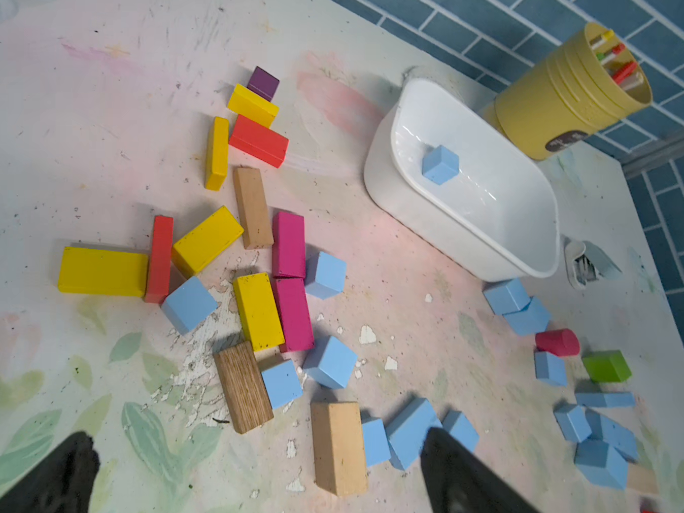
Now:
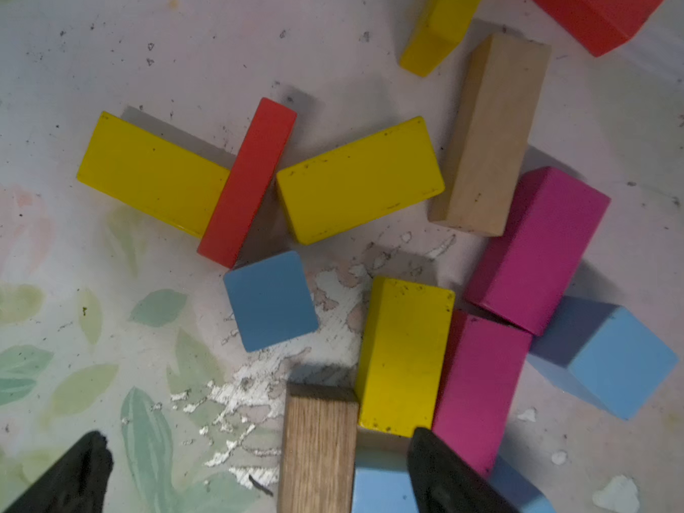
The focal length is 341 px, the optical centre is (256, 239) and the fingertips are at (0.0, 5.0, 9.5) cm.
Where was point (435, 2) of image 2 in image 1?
[210, 161]
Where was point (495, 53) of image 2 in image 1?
[240, 175]
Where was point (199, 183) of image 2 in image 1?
[130, 266]
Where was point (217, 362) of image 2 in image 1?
[171, 362]
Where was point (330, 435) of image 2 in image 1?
[243, 362]
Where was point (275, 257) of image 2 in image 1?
[187, 282]
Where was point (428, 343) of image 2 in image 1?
[266, 298]
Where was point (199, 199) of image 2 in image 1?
[133, 275]
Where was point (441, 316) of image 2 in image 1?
[266, 284]
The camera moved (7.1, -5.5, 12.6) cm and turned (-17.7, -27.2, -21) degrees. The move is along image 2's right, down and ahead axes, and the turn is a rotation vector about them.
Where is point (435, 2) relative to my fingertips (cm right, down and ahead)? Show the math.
In image 1: (210, 161)
Lens distortion: small, but non-square pixels can throw off triangulation
Estimated depth: about 13.2 cm
Right of the camera: about 6.9 cm
Down from the camera: about -8.6 cm
Offset = (right, down, depth) - fingertips = (6.9, -8.6, 13.2) - (0.0, 5.0, 9.5) = (6.9, -13.6, 3.7) cm
Would the fingertips close on that exact spot? no
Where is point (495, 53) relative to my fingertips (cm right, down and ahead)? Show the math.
In image 1: (240, 175)
Lens distortion: small, but non-square pixels can throw off triangulation
Estimated depth: about 14.1 cm
Right of the camera: about 9.9 cm
Down from the camera: about -7.2 cm
Offset = (right, down, depth) - fingertips = (9.9, -7.2, 14.1) - (0.0, 5.0, 9.5) = (9.9, -12.2, 4.6) cm
Would the fingertips close on that exact spot? no
